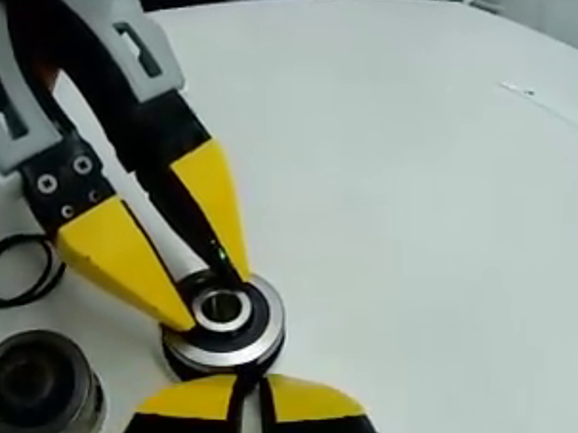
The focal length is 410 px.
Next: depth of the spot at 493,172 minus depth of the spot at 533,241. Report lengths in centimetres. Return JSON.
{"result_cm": 5.1}
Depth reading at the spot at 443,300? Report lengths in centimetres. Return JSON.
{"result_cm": 16.1}
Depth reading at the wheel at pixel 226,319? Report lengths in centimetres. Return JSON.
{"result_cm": 12.5}
